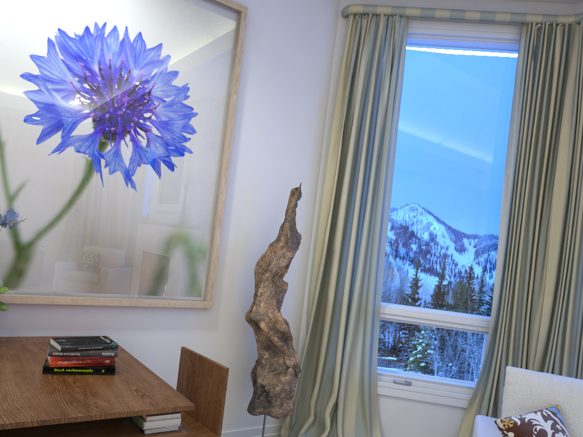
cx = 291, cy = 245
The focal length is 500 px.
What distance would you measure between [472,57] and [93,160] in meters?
2.05

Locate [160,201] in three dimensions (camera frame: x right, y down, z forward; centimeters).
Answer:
(-59, -20, 227)

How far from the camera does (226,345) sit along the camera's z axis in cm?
253

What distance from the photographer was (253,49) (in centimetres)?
249

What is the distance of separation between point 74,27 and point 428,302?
7.05 ft

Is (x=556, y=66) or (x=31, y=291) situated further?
(x=556, y=66)

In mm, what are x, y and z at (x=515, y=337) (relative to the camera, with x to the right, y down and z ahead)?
(1161, 478, 2612)

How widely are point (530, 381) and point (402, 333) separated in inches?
33.2

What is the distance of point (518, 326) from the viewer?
8.57 ft

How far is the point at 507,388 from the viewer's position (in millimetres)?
1990

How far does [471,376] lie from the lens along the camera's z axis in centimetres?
268

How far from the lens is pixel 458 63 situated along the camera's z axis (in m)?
2.77

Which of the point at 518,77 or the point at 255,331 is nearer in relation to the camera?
the point at 255,331

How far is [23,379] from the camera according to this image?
4.85ft

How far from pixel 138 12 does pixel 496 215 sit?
6.68 ft

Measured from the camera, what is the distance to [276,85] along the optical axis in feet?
8.48

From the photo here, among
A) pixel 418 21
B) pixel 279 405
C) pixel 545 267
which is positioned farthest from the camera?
pixel 418 21

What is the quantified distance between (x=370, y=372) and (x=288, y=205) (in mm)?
999

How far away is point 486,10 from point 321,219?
141 cm

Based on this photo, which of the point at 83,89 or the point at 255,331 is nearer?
the point at 83,89

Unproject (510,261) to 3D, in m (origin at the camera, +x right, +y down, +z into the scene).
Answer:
(1.13, 0.08, 2.60)

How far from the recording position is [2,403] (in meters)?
1.28

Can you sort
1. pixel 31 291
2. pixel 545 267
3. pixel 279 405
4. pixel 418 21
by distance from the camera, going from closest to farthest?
pixel 31 291, pixel 279 405, pixel 545 267, pixel 418 21
